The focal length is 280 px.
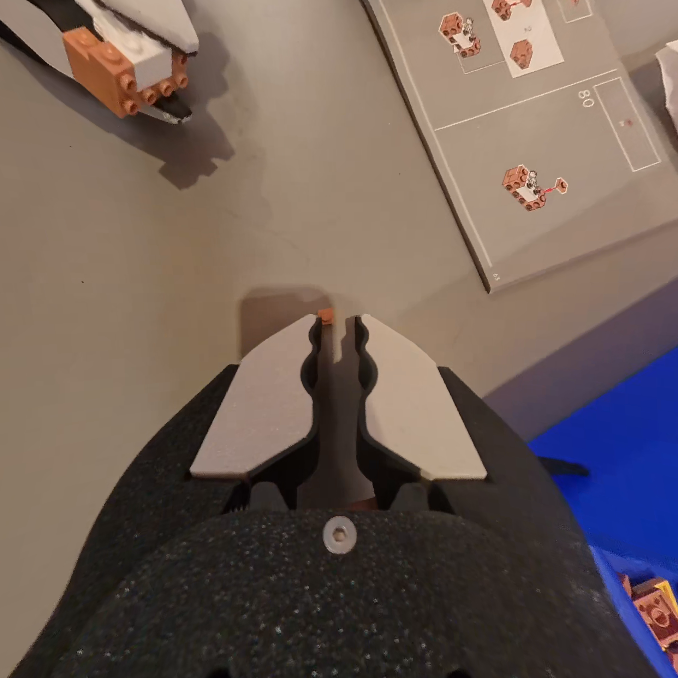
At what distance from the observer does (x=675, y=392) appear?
0.119 metres

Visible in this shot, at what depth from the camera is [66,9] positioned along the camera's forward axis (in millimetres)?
96

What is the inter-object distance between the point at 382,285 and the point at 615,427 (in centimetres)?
11.8

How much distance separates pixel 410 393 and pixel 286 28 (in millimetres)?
217

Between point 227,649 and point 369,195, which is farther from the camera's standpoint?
point 369,195

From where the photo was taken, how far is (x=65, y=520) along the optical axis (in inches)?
5.43

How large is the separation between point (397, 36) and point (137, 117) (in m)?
0.151

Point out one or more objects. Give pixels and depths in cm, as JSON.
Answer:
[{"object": "tabletop", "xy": [147, 238], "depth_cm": 15.1}]

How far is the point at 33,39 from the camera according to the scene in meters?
0.105

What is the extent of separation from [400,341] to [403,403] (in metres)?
0.032

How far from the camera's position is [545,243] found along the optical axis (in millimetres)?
155

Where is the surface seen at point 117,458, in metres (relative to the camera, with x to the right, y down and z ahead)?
(-0.110, 0.059, 0.141)

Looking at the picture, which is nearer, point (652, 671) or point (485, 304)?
point (652, 671)

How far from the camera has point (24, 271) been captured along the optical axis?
0.147 m

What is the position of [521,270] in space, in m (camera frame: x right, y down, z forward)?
(0.098, -0.037, 0.153)

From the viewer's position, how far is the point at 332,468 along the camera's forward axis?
14.4 centimetres

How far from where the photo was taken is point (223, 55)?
0.161m

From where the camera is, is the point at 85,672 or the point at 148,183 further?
the point at 148,183
